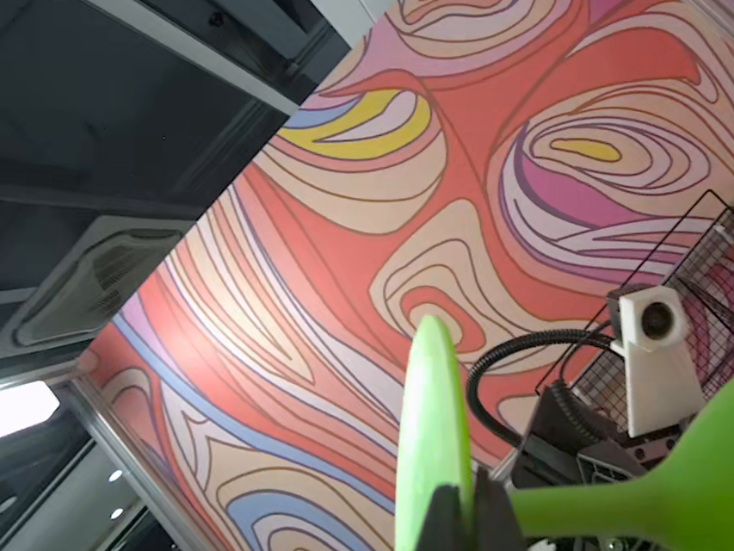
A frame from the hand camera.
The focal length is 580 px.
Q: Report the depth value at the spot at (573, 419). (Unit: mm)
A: About 412 millimeters.
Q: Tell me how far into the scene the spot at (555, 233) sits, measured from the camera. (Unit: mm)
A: 797 millimeters or so.
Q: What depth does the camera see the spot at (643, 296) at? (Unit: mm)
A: The spot at (643, 296) sits about 333 millimeters away.
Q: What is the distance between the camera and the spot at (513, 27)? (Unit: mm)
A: About 798 millimeters from the camera.
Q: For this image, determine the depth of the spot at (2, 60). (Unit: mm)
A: 2756 millimeters or so.
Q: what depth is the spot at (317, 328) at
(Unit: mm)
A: Around 890 millimeters.
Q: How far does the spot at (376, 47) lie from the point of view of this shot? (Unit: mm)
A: The spot at (376, 47) sits about 850 millimeters away.
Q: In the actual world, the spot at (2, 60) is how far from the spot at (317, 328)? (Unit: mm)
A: That's roughly 2603 millimeters.
